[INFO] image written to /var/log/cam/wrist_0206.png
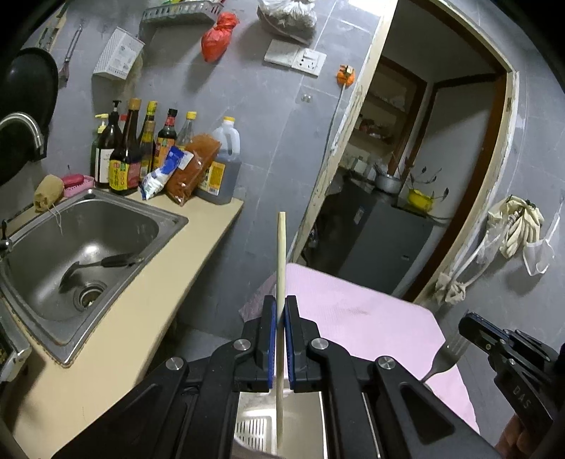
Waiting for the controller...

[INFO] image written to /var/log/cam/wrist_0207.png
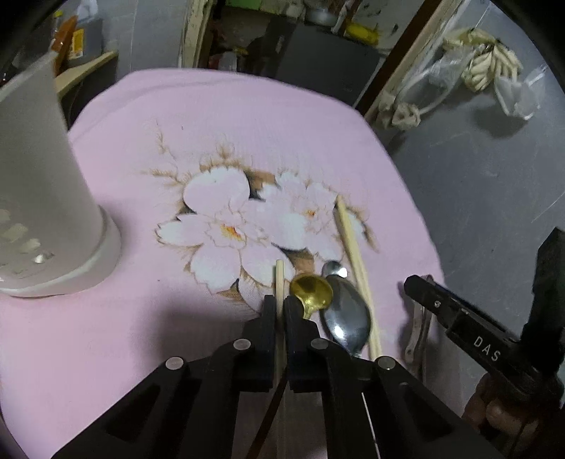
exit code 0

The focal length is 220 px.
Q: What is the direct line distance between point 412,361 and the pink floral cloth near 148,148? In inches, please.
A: about 11.7 inches
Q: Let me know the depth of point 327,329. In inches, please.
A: about 5.1 inches
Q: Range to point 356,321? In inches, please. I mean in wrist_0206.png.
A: about 14.6 inches
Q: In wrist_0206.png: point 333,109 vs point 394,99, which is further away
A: point 394,99
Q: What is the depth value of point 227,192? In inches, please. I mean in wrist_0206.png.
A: about 24.2 inches
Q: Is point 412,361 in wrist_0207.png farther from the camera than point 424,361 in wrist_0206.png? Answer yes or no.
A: no
